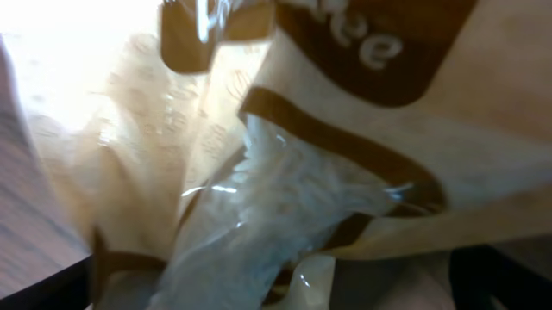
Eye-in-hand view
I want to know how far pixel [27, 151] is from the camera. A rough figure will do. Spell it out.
Ten centimetres.
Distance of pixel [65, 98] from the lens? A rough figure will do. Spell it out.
Nine centimetres.
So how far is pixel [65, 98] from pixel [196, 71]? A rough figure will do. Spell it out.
Five centimetres.
